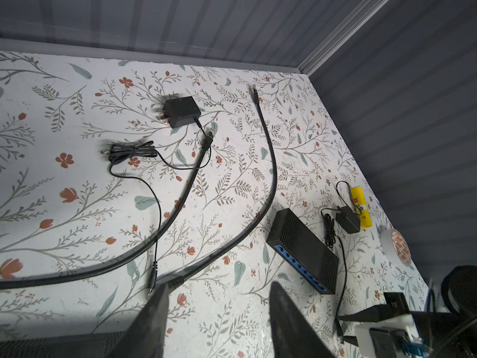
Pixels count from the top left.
The arm's lateral step to align the jaws with the black power adapter near x=181, y=111 is 5.3 centimeters left.
The arm's lateral step to align the jaws with the ribbed black box near x=293, y=240 is 12.7 centimeters right.
The gripper's remaining advance to be level with the black power adapter near x=181, y=111 is 26.2 centimeters.
Relative to the camera, the ribbed black box near x=293, y=240 sits at a depth of 33.3 centimeters.
In the end effector frame, the vertical misalignment between the approach axis and the black power adapter near x=181, y=111 is 3.6 centimeters up.
